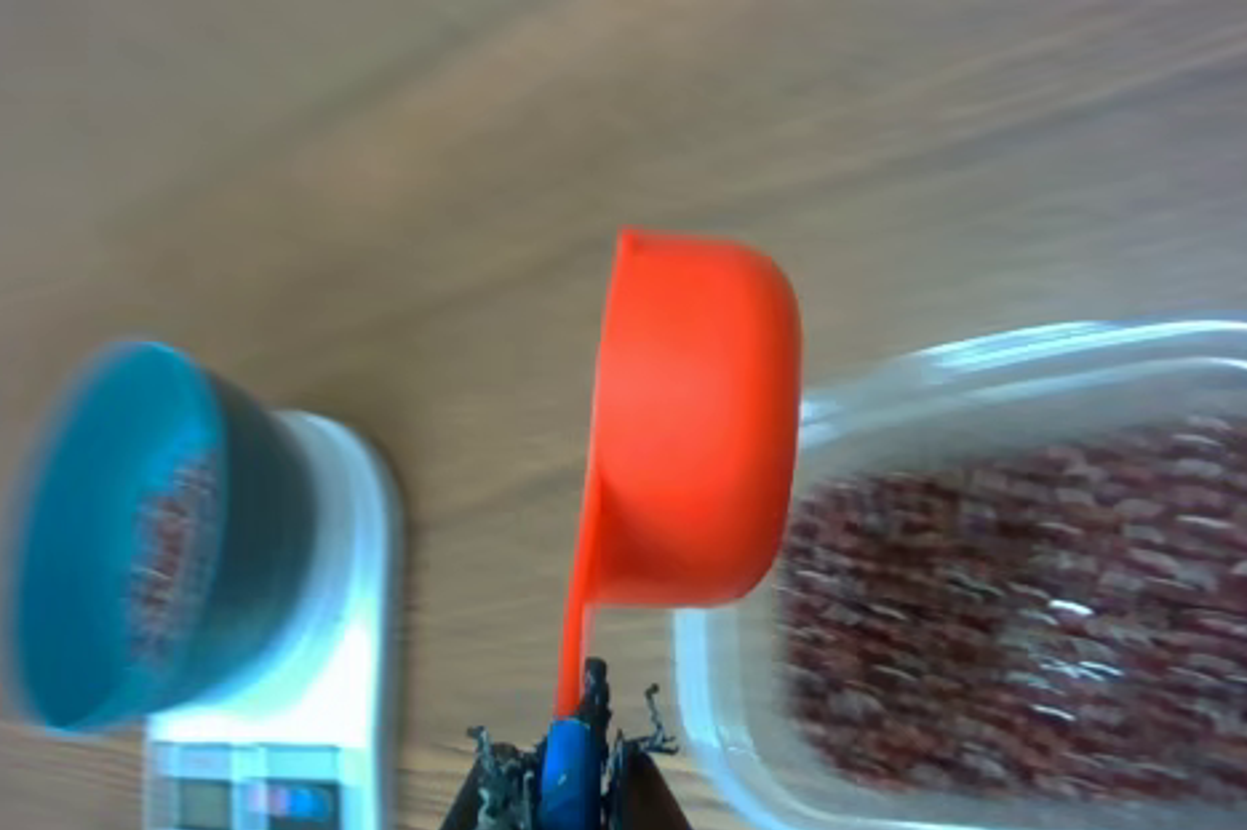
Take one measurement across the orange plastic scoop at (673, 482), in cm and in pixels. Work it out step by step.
Actual size: about 3.0 cm
Opposite edges: (589, 472), (787, 497)
Size in the image = sqrt((787 - 589)^2 + (497 - 472)^2) = 200 px
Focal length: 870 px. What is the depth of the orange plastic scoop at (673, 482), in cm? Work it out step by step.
Distance from the camera = focal length * actual size / size in the image = 870 * 3.0 / 200 = 13.1 cm
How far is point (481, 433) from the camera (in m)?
0.39
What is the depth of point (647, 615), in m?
0.32
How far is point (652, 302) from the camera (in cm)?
12.4
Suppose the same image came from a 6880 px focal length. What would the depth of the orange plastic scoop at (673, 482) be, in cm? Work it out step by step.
Distance from the camera = focal length * actual size / size in the image = 6880 * 3.0 / 200 = 103.2 cm
